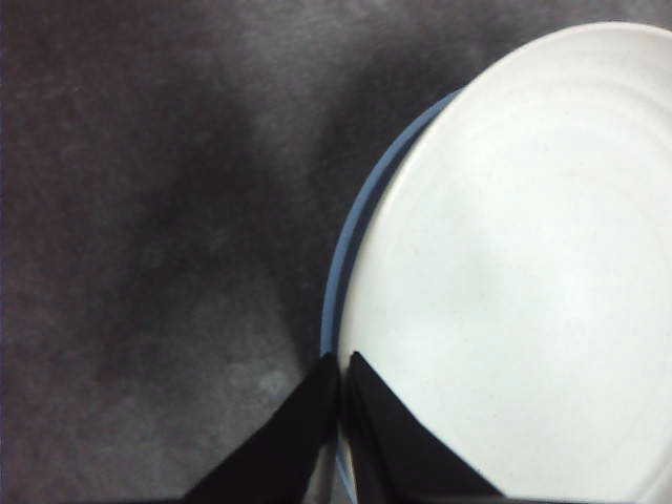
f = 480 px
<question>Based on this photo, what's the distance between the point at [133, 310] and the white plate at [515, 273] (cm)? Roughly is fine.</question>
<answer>12</answer>
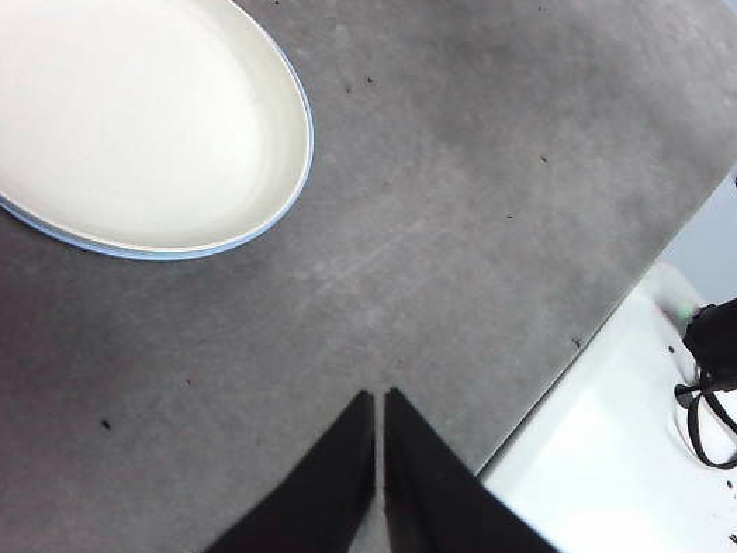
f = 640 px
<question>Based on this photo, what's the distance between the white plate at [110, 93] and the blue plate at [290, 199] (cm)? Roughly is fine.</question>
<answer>12</answer>
